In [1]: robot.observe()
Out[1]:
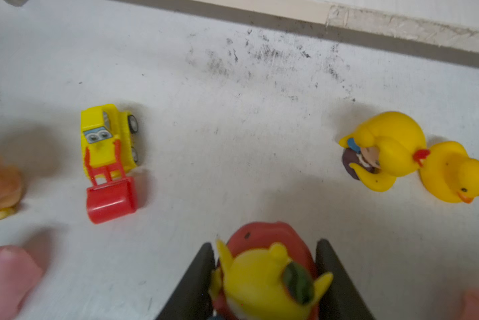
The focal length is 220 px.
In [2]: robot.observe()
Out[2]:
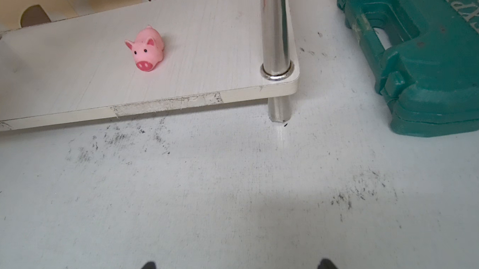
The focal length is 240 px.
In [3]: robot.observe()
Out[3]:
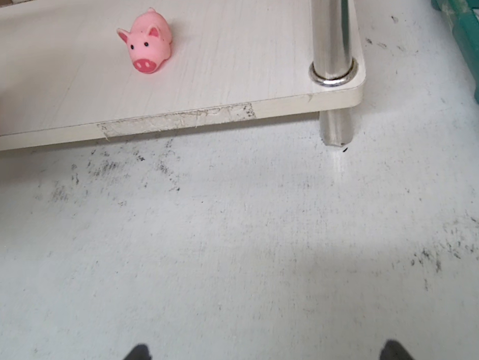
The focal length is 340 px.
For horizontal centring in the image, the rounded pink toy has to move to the right.
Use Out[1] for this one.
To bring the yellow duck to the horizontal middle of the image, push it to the left.
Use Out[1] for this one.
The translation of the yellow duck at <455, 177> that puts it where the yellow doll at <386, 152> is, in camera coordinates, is 5.4 cm left, 1.7 cm up and 1.9 cm back.
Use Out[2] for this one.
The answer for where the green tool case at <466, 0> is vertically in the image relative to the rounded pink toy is up.
